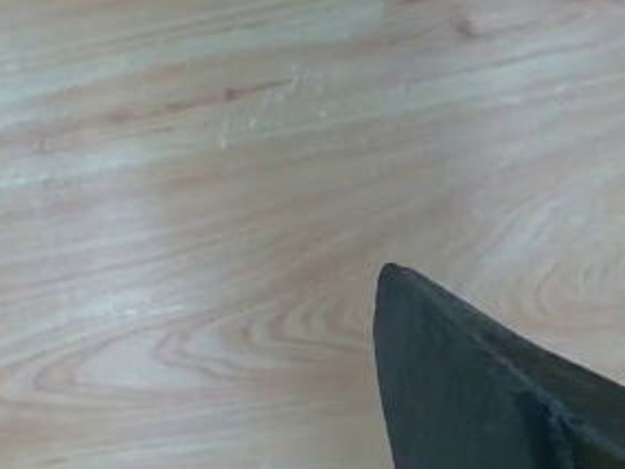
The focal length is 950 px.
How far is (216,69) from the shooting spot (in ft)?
0.99

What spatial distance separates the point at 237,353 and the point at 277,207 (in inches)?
2.09

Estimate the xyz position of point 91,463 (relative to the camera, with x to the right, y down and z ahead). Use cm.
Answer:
(-7.8, 8.1, 33.2)

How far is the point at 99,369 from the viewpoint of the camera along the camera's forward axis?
1.062 feet

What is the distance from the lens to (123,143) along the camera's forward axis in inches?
11.99

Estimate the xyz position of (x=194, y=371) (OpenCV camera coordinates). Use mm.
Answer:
(-41, 47, 328)

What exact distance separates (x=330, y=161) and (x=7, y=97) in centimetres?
10.7

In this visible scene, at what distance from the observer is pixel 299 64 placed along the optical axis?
12.02 inches

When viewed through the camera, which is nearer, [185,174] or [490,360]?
[490,360]

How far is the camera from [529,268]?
1.092 ft

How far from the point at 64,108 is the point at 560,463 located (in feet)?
0.79

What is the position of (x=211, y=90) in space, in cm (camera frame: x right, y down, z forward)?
(-3.3, -4.6, 30.4)

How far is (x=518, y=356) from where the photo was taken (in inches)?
4.33

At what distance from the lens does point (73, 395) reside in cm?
32.5

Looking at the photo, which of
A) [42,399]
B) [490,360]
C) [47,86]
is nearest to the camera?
[490,360]

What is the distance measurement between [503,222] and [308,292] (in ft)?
0.22

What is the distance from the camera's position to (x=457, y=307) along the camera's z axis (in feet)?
0.41

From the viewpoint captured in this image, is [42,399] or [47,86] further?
[42,399]

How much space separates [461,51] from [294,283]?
3.66 inches

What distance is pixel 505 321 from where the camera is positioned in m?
0.34

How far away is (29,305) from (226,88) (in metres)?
0.10

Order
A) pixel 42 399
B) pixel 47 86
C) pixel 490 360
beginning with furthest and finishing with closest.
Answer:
pixel 42 399, pixel 47 86, pixel 490 360
